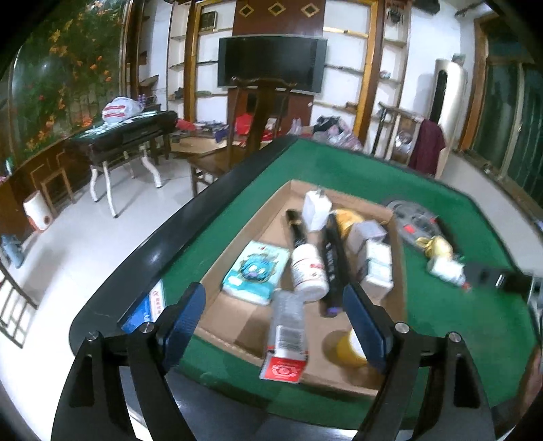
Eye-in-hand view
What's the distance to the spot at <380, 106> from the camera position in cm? From the lens, the spot at <380, 106> is about 110.6 cm away.
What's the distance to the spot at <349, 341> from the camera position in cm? From the lens, the spot at <349, 341> is about 15.2 cm away.
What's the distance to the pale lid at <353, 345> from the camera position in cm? From the lens, the pale lid at <353, 345> is about 14.7 cm away.
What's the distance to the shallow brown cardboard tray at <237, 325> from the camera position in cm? From the lens, the shallow brown cardboard tray at <237, 325> is about 18.8 cm away.
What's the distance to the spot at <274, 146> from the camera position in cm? From the lens, the spot at <274, 146> is about 64.0 cm away.
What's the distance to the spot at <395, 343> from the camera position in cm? From the lens, the spot at <395, 343> is about 6.2 cm away.
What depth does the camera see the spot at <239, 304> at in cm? The distance from the camera to the spot at <239, 304> comes out to 20.7 cm.
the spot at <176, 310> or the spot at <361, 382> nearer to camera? Of the spot at <176, 310> and the spot at <361, 382>, the camera is closer to the spot at <176, 310>.
